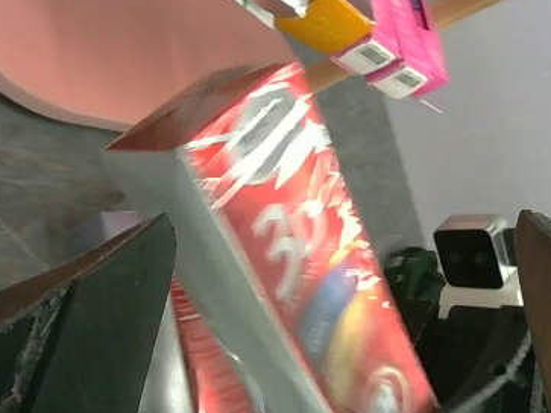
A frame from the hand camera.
(1) Moving 500 mm along the pointing direction, do the gripper's fingertips undershoot the pink carton near (x=434, y=69)?
Solution: No
(2) Right or left? Which way must the pink carton near (x=434, y=69) be moved for it to appear horizontally centred in the photo?
Solution: Left
(3) Which horizontal direction does the pink carton near (x=434, y=69) take toward the red carton near (x=236, y=157) in this image, right or left?
Solution: Left
(4) To head to the red carton near (x=236, y=157), should the pink carton near (x=434, y=69) move down or up in the image?
Solution: Down
